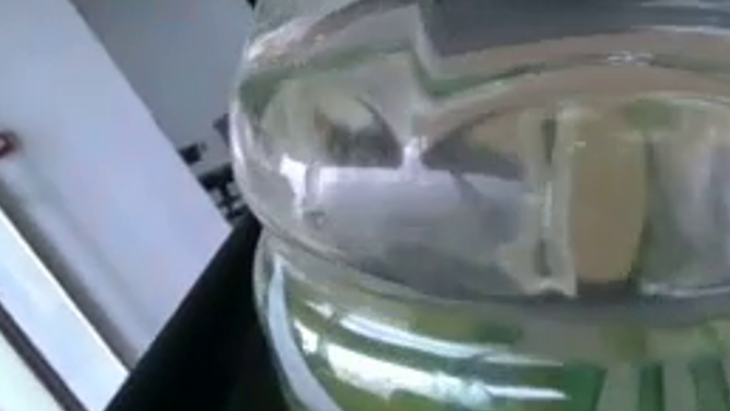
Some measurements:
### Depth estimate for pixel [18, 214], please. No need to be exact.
Around 314 cm

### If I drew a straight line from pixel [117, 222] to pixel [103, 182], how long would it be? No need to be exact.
Around 14 cm

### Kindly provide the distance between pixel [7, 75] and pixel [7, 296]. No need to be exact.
Around 70 cm

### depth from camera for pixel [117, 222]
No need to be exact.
Around 318 cm

